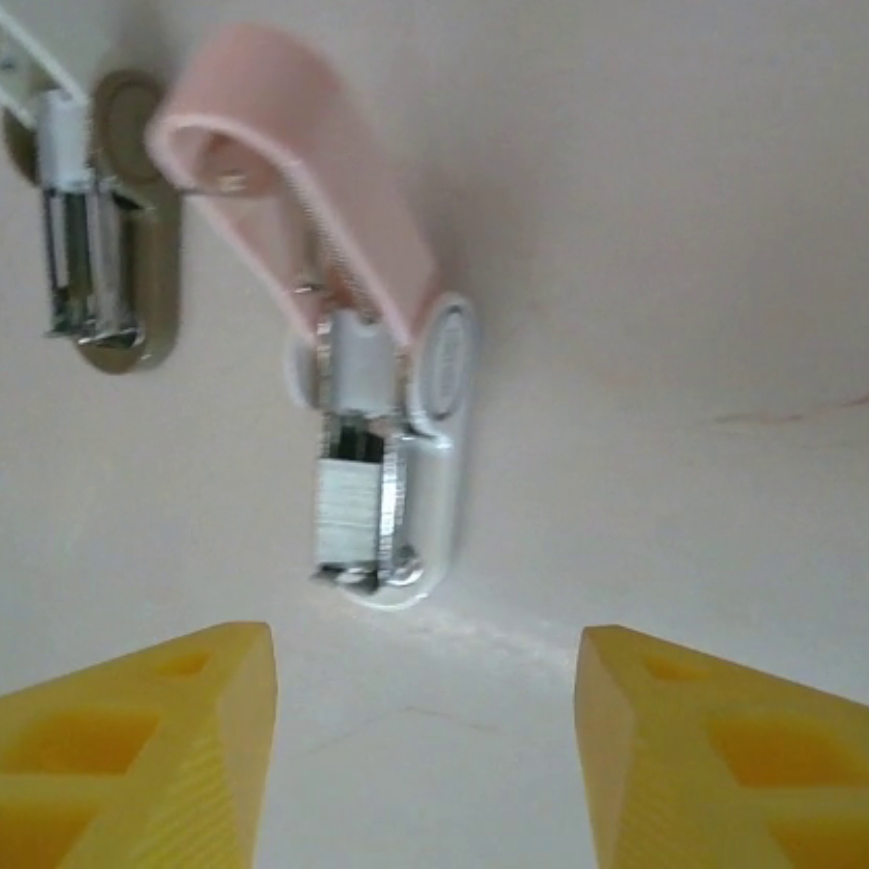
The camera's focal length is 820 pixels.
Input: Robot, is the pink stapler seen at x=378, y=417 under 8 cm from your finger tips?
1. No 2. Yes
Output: 2
